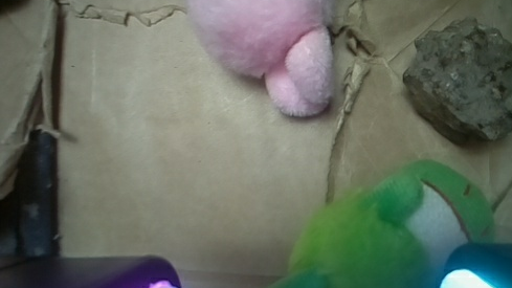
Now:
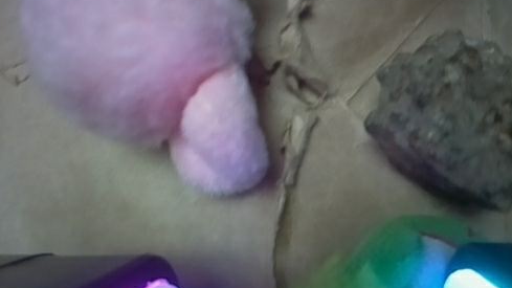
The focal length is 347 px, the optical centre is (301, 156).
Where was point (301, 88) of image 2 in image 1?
[357, 47]
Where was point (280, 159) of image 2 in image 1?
[340, 95]
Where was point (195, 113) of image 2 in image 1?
[299, 54]
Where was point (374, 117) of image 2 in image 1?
[410, 71]
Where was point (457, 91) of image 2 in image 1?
[468, 58]
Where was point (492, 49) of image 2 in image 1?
[496, 34]
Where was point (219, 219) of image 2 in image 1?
[290, 136]
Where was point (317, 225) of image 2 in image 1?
[358, 147]
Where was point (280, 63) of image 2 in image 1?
[344, 28]
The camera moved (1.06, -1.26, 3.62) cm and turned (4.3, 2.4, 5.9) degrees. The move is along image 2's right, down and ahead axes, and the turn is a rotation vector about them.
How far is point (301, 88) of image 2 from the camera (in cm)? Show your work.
Match in image 1: (357, 47)
Lens distortion: small
Without the rotation = (357, 47) rotated by (-4.3, -2.4, -5.9) degrees = (331, 71)
Parallax in x = 331 - 301 = 30 px
Pixels from centre = 331 - 301 = 30 px
Depth = (focal length * move right - pixels from centre * move ahead) / parallax = (347 * 1.06 - 30 * 3.62) / 30 = (367.82 - 108.6) / 30 = 259.22 / 30 = 8.6 cm
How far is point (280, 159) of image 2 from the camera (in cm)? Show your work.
Match in image 1: (340, 95)
Lens distortion: small
Without the rotation = (340, 95) rotated by (-4.3, -2.4, -5.9) degrees = (320, 119)
Parallax in x = 320 - 280 = 40 px
Pixels from centre = 320 - 301 = 19 px
Depth = (focal length * move right - pixels from centre * move ahead) / parallax = (347 * 1.06 - 19 * 3.62) / 40 = (367.82 - 68.78) / 40 = 299.04 / 40 = 7.5 cm
